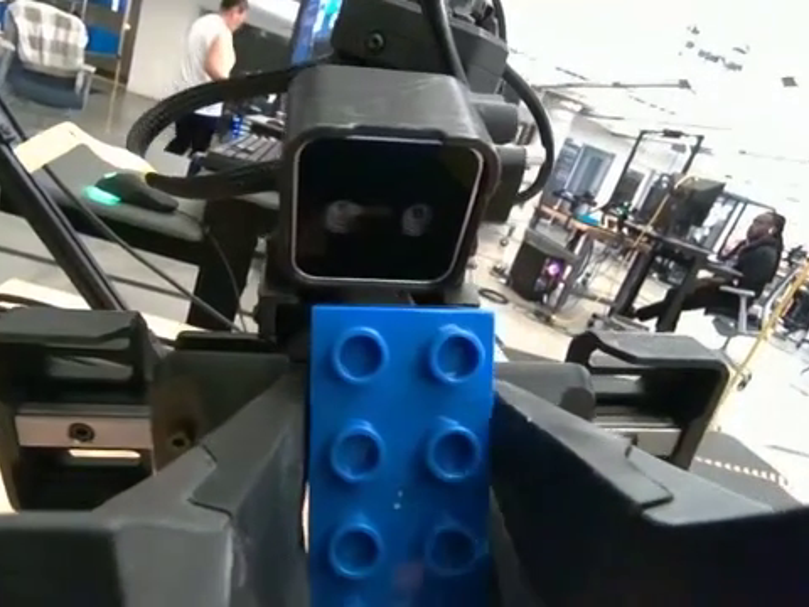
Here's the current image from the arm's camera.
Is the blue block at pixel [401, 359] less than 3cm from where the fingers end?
Yep.

